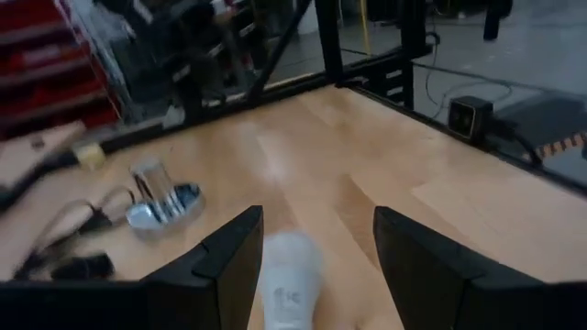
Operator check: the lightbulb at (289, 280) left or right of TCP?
left
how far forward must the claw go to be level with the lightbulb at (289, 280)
approx. 3.1 in
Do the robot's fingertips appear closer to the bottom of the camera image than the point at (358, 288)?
no
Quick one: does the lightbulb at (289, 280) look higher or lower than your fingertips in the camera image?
lower
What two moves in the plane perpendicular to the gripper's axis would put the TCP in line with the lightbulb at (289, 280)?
left by 0.6 in / down by 3.7 in
